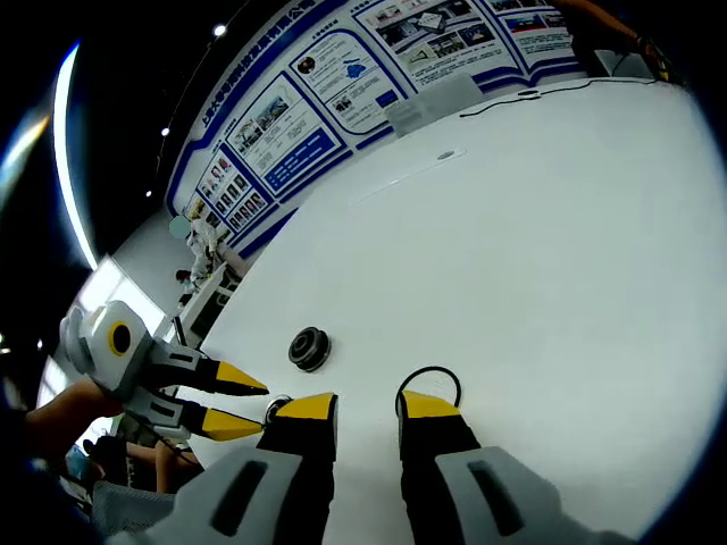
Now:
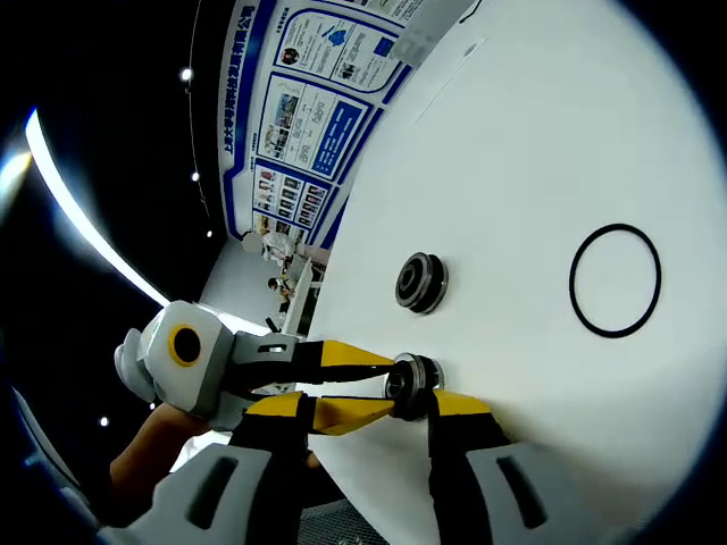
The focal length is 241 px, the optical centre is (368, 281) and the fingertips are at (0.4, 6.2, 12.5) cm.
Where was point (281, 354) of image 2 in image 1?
[187, 364]
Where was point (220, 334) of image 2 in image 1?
[144, 337]
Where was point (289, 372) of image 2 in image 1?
[190, 380]
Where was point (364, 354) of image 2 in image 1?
[248, 378]
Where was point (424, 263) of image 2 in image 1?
[315, 337]
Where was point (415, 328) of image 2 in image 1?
[296, 378]
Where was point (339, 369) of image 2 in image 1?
[227, 383]
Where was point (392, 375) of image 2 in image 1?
[272, 406]
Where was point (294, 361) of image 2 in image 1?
[196, 371]
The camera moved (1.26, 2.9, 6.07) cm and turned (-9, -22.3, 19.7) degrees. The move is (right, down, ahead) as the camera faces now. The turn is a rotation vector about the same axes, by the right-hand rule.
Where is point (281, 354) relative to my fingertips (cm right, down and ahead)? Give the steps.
In image 1: (187, 364)
Lens distortion: too large to triangulate
Estimated depth ≈ 15.5 cm
Right of the camera ≈ -6.1 cm
Down from the camera ≈ 5.1 cm
Offset = (right, down, depth) - fingertips = (-6.1, 5.1, 15.5) - (0.4, 6.2, 12.5) = (-6.5, -1.1, 3.0) cm
Between the fingers? no
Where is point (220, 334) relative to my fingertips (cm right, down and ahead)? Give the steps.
In image 1: (144, 337)
Lens distortion: too large to triangulate
Estimated depth ≈ 13.7 cm
Right of the camera ≈ -9.9 cm
Down from the camera ≈ 3.5 cm
Offset = (right, down, depth) - fingertips = (-9.9, 3.5, 13.7) - (0.4, 6.2, 12.5) = (-10.3, -2.7, 1.2) cm
Between the fingers? no
